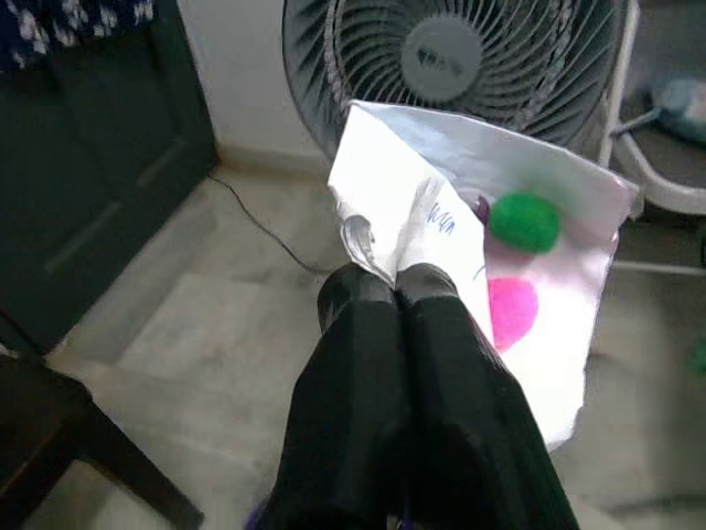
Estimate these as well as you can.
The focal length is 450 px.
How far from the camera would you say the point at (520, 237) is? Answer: Approximately 142 mm
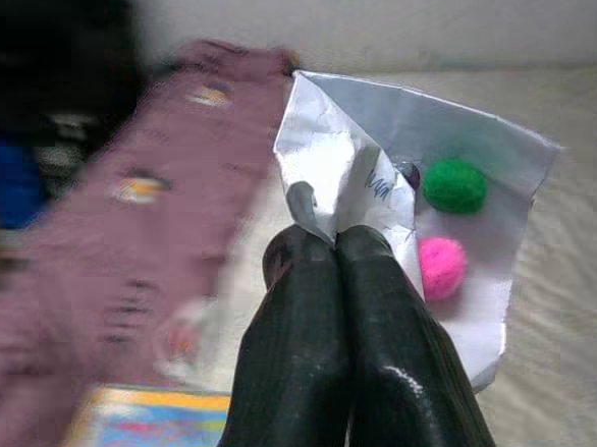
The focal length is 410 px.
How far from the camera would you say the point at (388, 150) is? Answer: Approximately 127 mm
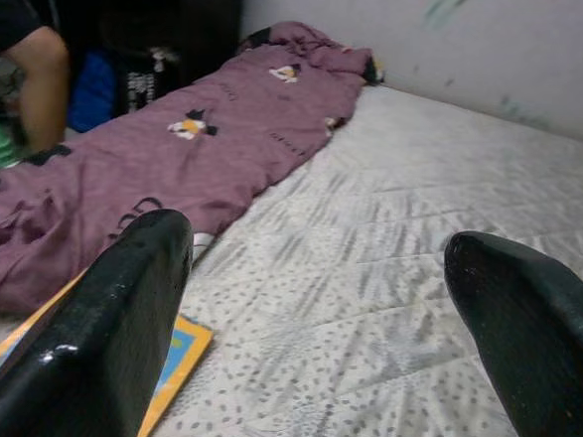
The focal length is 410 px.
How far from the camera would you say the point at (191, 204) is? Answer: Approximately 619 mm
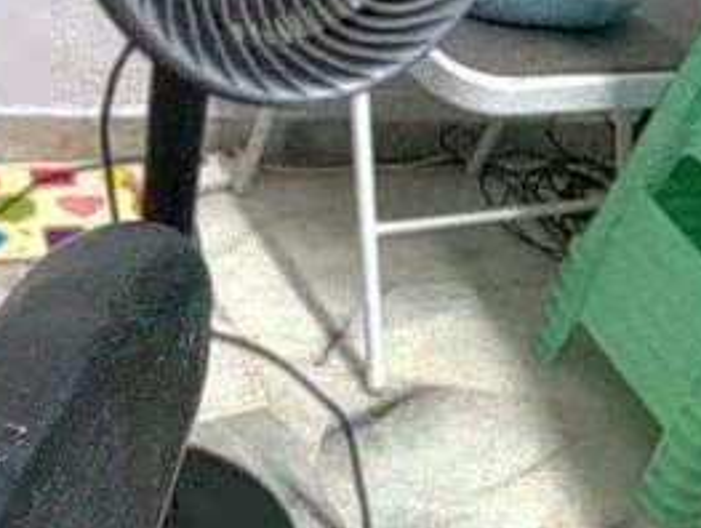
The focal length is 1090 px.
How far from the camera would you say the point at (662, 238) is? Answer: Approximately 1125 mm
